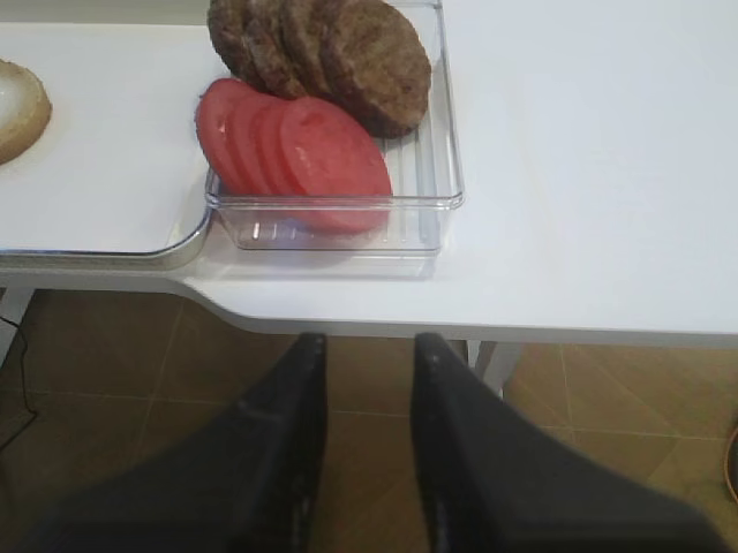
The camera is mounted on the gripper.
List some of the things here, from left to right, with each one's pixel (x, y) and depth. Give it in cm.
red tomato slice: [213, 108]; 29.9 cm
brown burger patty: [225, 17]; 33.0 cm
red tomato slice: [242, 134]; 29.7 cm
brown burger patty: [263, 35]; 32.9 cm
red tomato slice: [266, 126]; 30.5 cm
brown burger patty: [302, 21]; 33.9 cm
red tomato slice: [324, 151]; 31.6 cm
brown burger patty: [375, 61]; 35.8 cm
clear plastic container: [423, 168]; 36.5 cm

